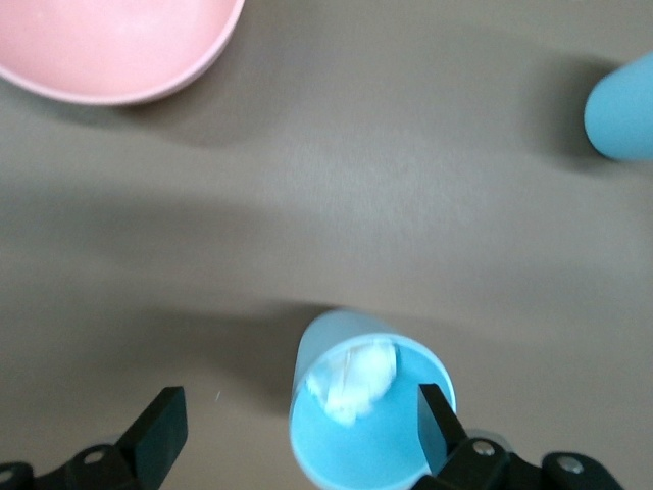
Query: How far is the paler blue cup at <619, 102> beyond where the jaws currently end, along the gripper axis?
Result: ~71 mm
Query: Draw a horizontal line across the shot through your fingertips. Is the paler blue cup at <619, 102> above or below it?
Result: above
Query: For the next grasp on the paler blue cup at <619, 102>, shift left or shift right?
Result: right
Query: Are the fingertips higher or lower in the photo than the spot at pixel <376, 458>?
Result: higher
